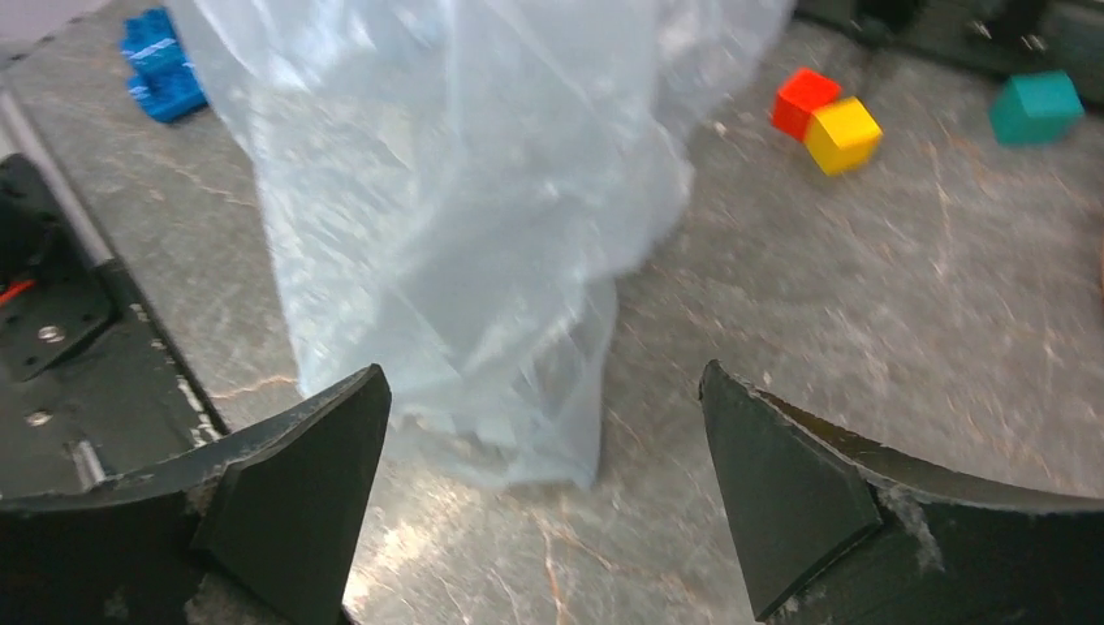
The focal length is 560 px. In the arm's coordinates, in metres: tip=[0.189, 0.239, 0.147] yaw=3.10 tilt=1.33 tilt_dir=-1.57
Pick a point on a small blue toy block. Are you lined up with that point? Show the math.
Small blue toy block: pixel (1036, 110)
Spot straight below the gripper: (590, 466)
Error right in the picture ≈ 0.235 m
Error up in the picture ≈ 0.168 m
Picture right, in the arm's axes = (cos(yaw), sin(yaw)) = (cos(3.10), sin(3.10)) = (-0.999, 0.042)
Picture up, in the arm's axes = (-sin(yaw), cos(yaw)) = (-0.042, -0.999)
Move = error right × picture right + error up × picture up = 0.235 × (-0.999, 0.042) + 0.168 × (-0.042, -0.999) = (-0.242, -0.158) m
Target = tip + move = (0.189, 0.239) + (-0.242, -0.158) = (-0.053, 0.081) m
Distance to move = √((-0.242)² + (-0.158)²) = 0.289 m
Lined up (within 0.02 m)? 0.289 ≥ 0.02, so no
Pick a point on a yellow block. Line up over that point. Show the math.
Yellow block: pixel (845, 133)
Spot straight below the gripper: (590, 466)
Error right in the picture ≈ 0.142 m
Error up in the picture ≈ 0.166 m
Picture right, in the arm's axes = (cos(yaw), sin(yaw)) = (cos(3.10), sin(3.10)) = (-0.999, 0.042)
Picture up, in the arm's axes = (-sin(yaw), cos(yaw)) = (-0.042, -0.999)
Move = error right × picture right + error up × picture up = 0.142 × (-0.999, 0.042) + 0.166 × (-0.042, -0.999) = (-0.149, -0.160) m
Target = tip + move = (0.189, 0.239) + (-0.149, -0.160) = (0.040, 0.079) m
Distance to move = √((-0.149)² + (-0.160)²) = 0.219 m
Already lined up (within 0.02 m)? 0.219 ≥ 0.02, so no
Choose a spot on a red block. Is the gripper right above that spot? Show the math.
Red block: pixel (810, 90)
Spot straight below the gripper: (590, 466)
Error right in the picture ≈ 0.131 m
Error up in the picture ≈ 0.199 m
Picture right, in the arm's axes = (cos(yaw), sin(yaw)) = (cos(3.10), sin(3.10)) = (-0.999, 0.042)
Picture up, in the arm's axes = (-sin(yaw), cos(yaw)) = (-0.042, -0.999)
Move = error right × picture right + error up × picture up = 0.131 × (-0.999, 0.042) + 0.199 × (-0.042, -0.999) = (-0.139, -0.193) m
Target = tip + move = (0.189, 0.239) + (-0.139, -0.193) = (0.050, 0.046) m
Distance to move = √((-0.139)² + (-0.193)²) = 0.238 m
Lined up (within 0.02 m)? 0.238 ≥ 0.02, so no
